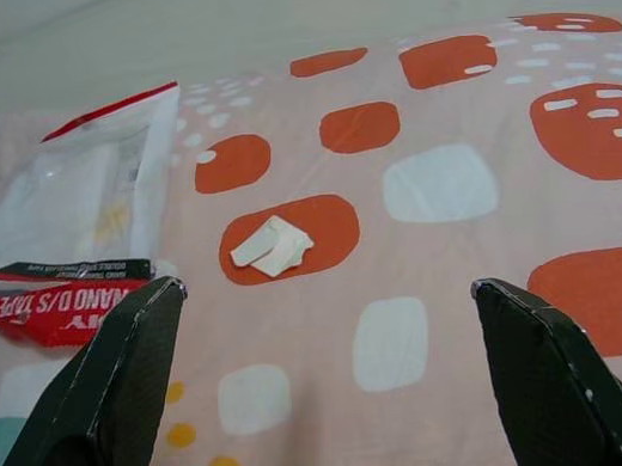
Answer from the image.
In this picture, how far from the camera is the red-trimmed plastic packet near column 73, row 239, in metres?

The camera sees the red-trimmed plastic packet near column 73, row 239 at a depth of 0.275 m.

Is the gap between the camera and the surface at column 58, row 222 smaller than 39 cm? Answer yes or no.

yes

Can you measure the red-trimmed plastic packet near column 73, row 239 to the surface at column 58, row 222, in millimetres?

The red-trimmed plastic packet near column 73, row 239 and the surface at column 58, row 222 sit about 20 mm from each other.

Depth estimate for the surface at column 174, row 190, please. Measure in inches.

From the viewpoint of this photo, the surface at column 174, row 190 is 11.6 in away.

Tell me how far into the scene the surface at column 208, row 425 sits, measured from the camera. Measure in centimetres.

The surface at column 208, row 425 lies at roughly 24.0 cm from the camera.

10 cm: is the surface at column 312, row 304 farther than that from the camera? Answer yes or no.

yes

